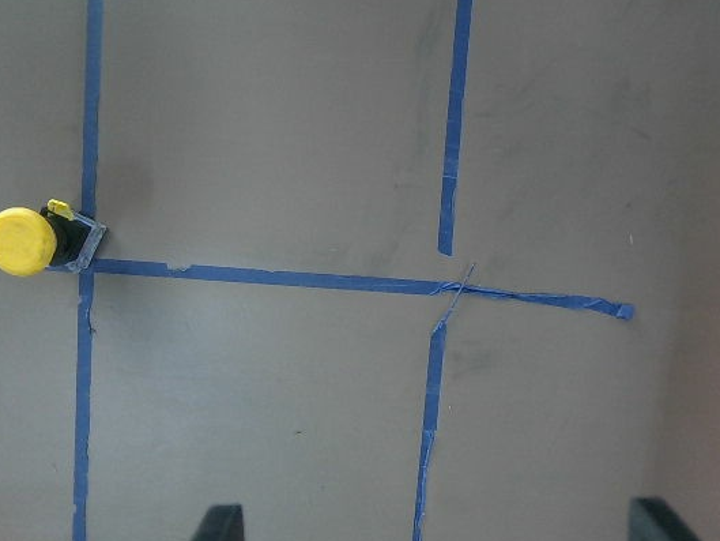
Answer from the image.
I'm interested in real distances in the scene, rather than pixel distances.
**Question:** distance from point 323,243 to point 422,78?
**Answer:** About 12.8 centimeters apart.

**Question:** What distance separates point 475,4 from the camera?
**Answer:** It's roughly 41.6 centimeters from the lens.

**Question:** Measure how far point 283,33 and point 475,4 are from each other.
**Answer:** Close to 12.7 centimeters.

**Question:** Estimate the camera's range to point 351,487.
**Answer:** Roughly 44.4 centimeters.

**Question:** From this vantage point, how far off is point 422,78?
**Answer:** That's 42.1 centimeters.

